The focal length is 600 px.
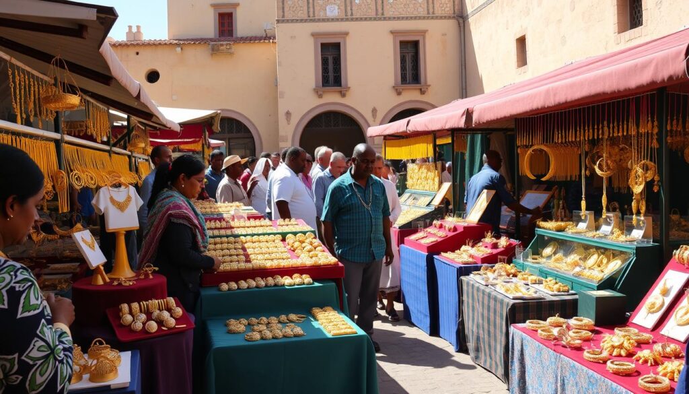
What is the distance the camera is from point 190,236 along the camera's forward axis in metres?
3.53

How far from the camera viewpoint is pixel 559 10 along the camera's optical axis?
13086 mm

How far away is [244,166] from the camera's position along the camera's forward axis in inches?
550

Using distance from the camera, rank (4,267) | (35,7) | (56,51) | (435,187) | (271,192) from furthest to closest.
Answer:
1. (435,187)
2. (271,192)
3. (56,51)
4. (35,7)
5. (4,267)

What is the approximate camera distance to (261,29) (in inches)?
913

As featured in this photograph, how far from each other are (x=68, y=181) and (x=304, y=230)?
1.99m

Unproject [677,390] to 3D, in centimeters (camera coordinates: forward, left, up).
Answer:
(224, -125, -73)

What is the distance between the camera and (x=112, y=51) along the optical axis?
328 centimetres

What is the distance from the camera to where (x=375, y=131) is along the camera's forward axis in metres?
10.0

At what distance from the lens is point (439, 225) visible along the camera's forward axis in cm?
652

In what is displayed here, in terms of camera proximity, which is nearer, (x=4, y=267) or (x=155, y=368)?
(x=4, y=267)

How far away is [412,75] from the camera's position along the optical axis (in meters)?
20.5

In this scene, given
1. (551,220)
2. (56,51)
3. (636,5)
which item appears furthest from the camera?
(636,5)

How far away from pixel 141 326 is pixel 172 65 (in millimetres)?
19519

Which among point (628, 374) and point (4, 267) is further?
point (628, 374)

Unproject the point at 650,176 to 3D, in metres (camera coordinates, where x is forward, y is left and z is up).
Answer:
(4.09, -2.10, 0.14)

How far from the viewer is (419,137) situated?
8.97 meters

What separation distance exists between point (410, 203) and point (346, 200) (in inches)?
165

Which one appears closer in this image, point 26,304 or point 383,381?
point 26,304

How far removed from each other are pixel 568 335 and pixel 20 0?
319 centimetres

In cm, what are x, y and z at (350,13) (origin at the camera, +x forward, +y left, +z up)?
(1969, -19, 606)

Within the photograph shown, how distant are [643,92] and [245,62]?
18.4 metres

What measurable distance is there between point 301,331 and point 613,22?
10.4 meters
